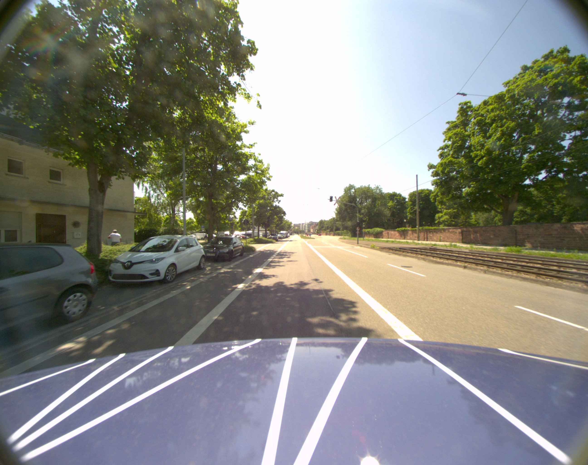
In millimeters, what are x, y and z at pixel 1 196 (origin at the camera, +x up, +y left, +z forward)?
(1891, 14338, 10100)

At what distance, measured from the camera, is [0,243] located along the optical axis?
10.1 metres

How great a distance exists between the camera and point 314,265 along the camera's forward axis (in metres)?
10.7

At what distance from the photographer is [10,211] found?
10370mm

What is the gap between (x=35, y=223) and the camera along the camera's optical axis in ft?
36.9

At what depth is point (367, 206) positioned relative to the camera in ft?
209

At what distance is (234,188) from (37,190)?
10.5 meters

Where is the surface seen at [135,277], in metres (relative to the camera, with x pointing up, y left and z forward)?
(-1.24, 4.65, 6.02)

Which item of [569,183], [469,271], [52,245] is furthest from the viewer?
[569,183]

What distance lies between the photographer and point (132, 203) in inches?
666

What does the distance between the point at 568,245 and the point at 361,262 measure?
16.6 m

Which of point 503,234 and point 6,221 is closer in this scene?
point 6,221

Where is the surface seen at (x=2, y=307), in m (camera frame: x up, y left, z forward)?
(-1.01, 4.08, 2.88)

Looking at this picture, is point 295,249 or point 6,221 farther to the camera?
point 295,249

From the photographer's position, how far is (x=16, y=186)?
10.6 metres

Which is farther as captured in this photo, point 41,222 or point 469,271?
point 41,222

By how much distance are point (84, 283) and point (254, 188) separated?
48.0 feet

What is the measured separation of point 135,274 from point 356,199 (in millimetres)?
67846

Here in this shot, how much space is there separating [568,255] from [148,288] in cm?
2411

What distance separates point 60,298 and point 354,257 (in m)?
13.8

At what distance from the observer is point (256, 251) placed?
20.5m

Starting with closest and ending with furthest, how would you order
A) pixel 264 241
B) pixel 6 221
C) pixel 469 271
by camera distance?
1. pixel 469 271
2. pixel 6 221
3. pixel 264 241

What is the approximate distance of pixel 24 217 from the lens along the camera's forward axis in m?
10.9
